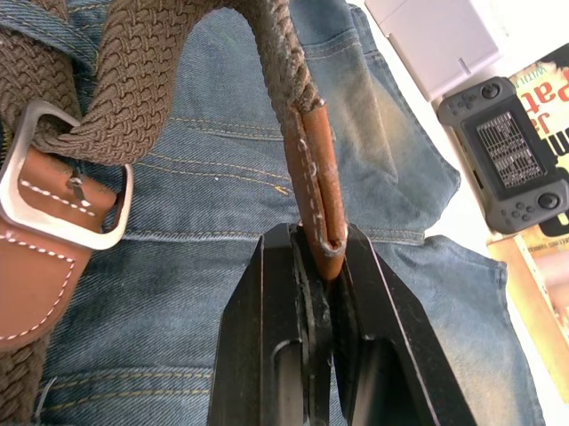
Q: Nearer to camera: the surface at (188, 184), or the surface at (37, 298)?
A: surface at (37, 298)
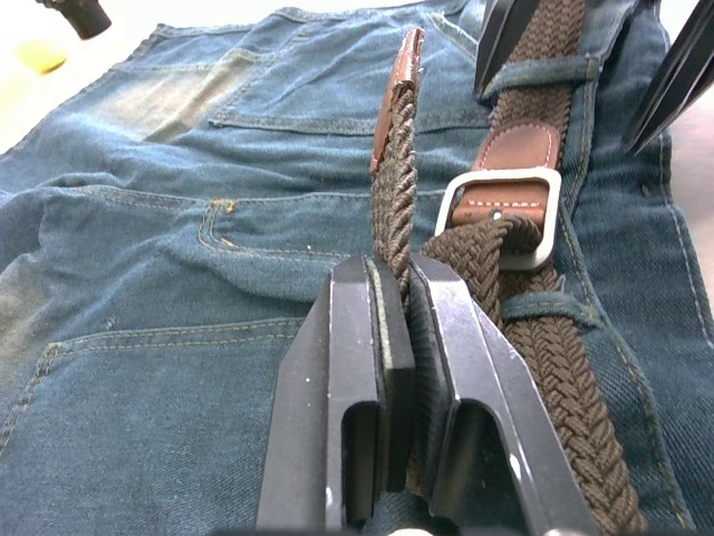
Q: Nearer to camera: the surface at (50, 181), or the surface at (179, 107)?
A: surface at (50, 181)
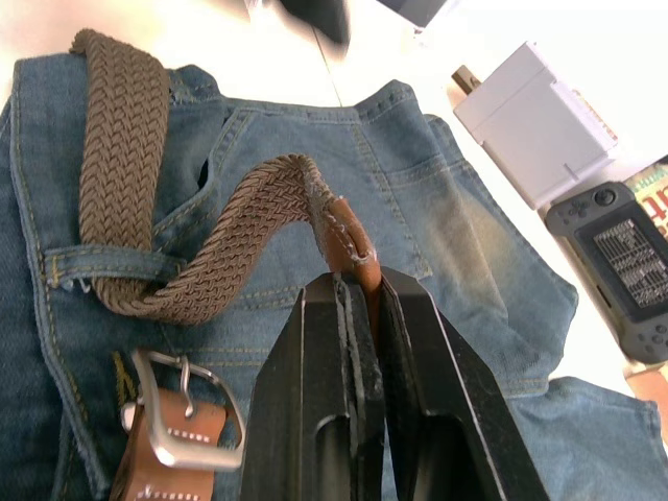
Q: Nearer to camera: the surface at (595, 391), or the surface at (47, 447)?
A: surface at (47, 447)
